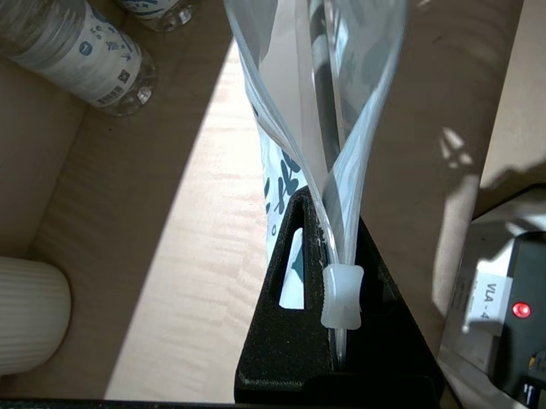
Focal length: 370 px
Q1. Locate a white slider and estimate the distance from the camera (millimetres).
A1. column 341, row 296, 76 mm

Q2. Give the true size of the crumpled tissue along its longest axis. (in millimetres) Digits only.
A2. can't see any crumpled tissue

